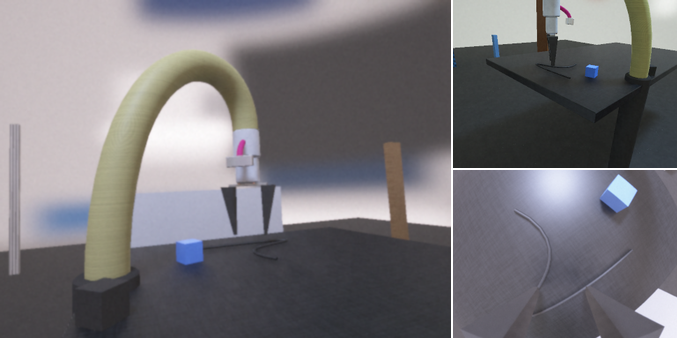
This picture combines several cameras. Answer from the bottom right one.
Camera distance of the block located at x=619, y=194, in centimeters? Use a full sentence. The block located at x=619, y=194 appears at a camera distance of 13.6 centimetres.
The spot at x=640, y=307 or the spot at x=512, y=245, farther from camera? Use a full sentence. Looking at the spot at x=640, y=307 and the spot at x=512, y=245, the one further back is the spot at x=640, y=307.
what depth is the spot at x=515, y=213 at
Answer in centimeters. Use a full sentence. The z-distance from the camera to the spot at x=515, y=213 is 17.1 centimetres.
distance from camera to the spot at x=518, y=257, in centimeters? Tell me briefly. The depth of the spot at x=518, y=257 is 17.7 centimetres.
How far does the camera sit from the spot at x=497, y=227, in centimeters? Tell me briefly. The spot at x=497, y=227 is at a depth of 17.1 centimetres.
